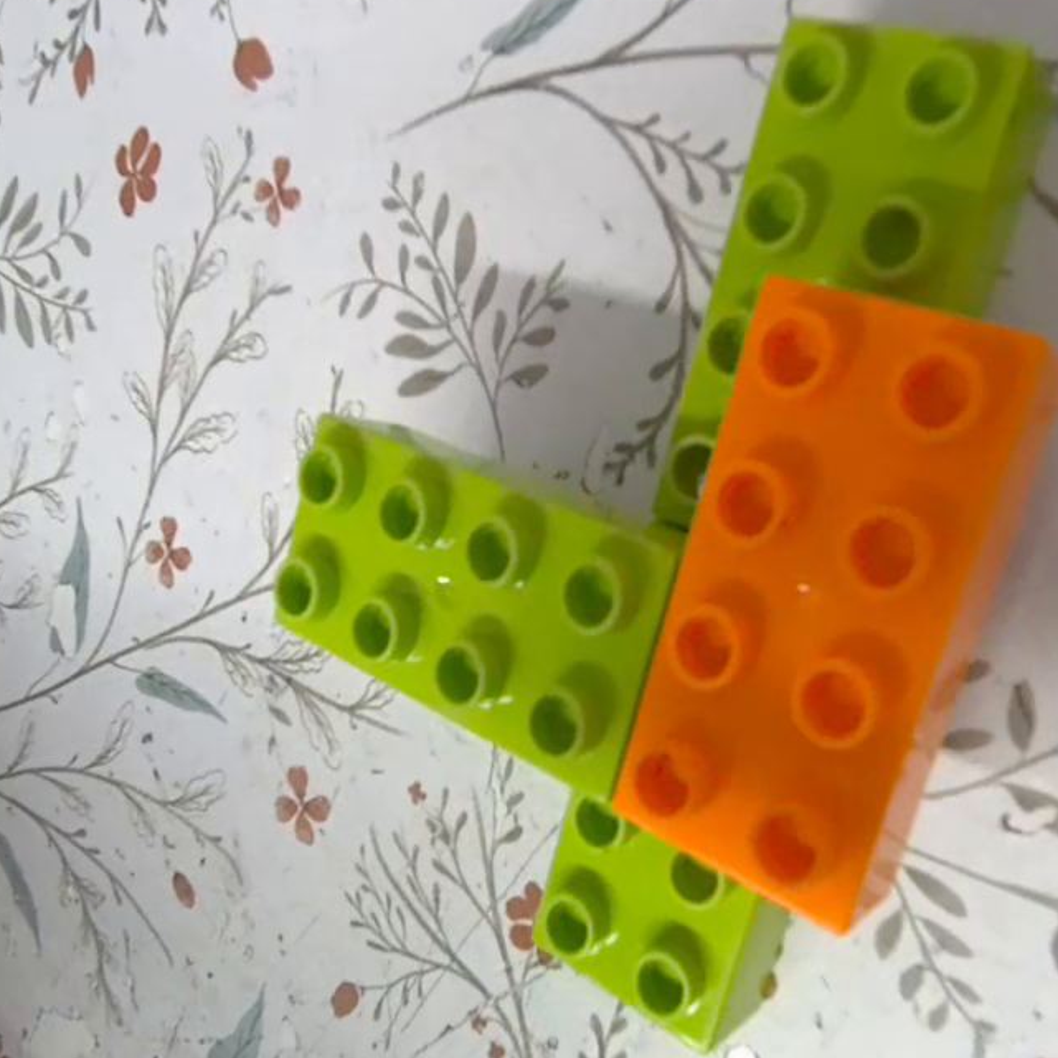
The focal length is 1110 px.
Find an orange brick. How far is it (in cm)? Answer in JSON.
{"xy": [895, 405], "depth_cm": 11.6}
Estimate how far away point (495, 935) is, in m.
0.199
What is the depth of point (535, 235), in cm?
19.1
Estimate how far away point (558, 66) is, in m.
0.187
